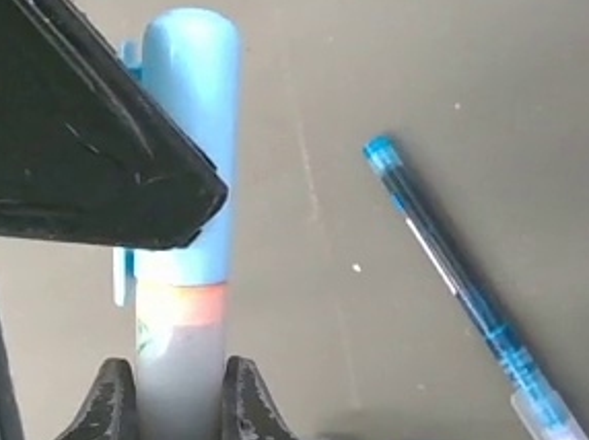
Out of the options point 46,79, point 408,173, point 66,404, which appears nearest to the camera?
point 46,79

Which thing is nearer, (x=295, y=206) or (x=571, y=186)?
(x=571, y=186)

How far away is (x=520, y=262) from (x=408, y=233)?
0.038 meters

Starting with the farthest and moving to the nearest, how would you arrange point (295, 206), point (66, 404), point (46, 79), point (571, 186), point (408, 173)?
point (66, 404)
point (295, 206)
point (408, 173)
point (571, 186)
point (46, 79)

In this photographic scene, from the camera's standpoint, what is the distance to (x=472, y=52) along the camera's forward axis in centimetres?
27.5

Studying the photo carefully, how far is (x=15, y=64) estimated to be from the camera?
0.099 meters

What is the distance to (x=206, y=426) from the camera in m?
0.122

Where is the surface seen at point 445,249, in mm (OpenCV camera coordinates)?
(49, 10, 274)

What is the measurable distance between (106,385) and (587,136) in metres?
0.188

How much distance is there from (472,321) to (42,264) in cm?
20.1

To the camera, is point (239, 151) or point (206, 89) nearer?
point (206, 89)

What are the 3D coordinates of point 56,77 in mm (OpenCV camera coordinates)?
(-30, -18, 101)

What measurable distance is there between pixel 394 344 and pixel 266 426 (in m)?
0.190

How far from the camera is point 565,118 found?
26.3cm

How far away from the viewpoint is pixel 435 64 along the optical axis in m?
0.280

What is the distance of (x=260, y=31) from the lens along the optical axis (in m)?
0.310

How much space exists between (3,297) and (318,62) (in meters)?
0.197

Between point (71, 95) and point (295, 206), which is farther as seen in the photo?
point (295, 206)

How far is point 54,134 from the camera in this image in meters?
0.102

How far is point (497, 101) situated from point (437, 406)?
0.345 feet

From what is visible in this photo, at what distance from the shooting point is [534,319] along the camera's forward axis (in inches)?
10.61

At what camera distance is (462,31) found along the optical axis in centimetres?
27.6

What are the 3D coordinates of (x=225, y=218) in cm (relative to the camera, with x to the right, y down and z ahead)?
(-1.0, 0.0, 11.9)
